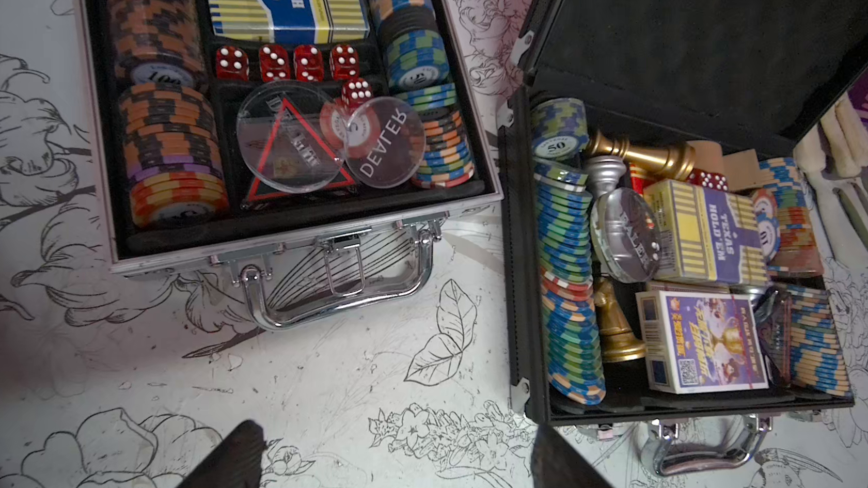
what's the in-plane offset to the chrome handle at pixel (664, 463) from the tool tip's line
right: 182mm, then down: 145mm

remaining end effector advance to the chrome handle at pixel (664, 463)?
87mm

